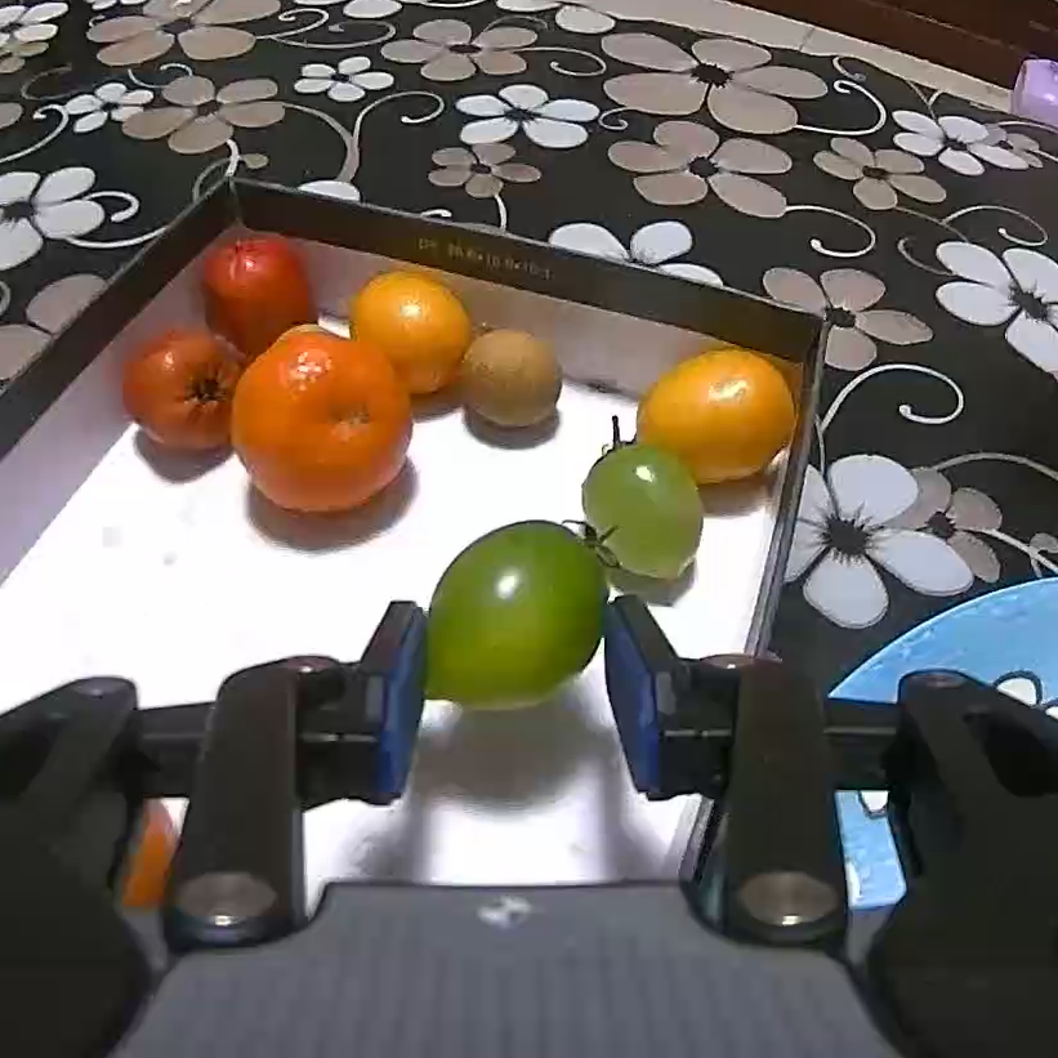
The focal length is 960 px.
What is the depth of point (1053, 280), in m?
0.314
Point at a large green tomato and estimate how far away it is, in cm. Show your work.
Location: (518, 599)
Opposite edges: (514, 706), (520, 524)
Size in pixels = sqrt((520 - 514)^2 + (706 - 524)^2) = 182 px
Actual size: about 2.8 cm
Depth = focal length * actual size / size in pixels = 960 * 2.8 / 182 = 14.8 cm
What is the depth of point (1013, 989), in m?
0.044
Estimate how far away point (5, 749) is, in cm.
7.2
